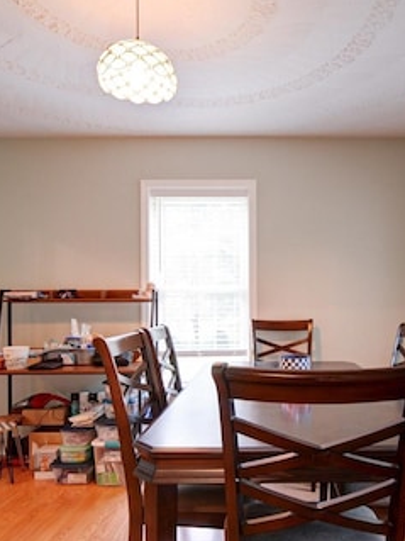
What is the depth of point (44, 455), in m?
2.879
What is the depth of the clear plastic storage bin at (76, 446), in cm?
283.2
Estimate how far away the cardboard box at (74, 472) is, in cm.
282.0
